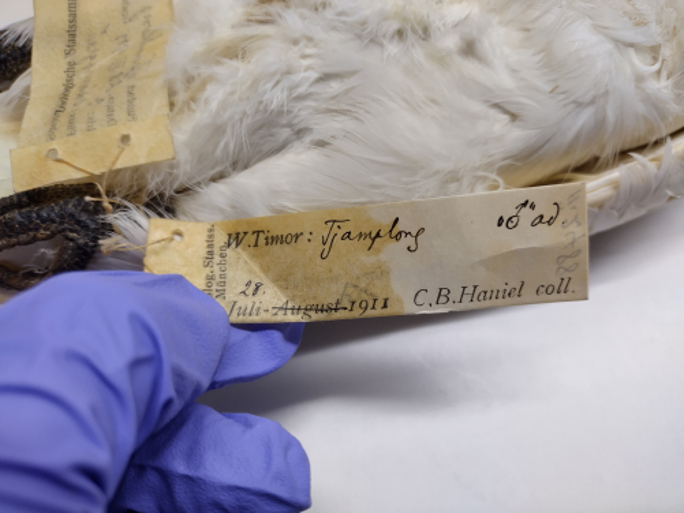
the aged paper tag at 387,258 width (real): 18 millimeters
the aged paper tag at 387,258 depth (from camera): 102 millimeters
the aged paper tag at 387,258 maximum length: 74 millimeters
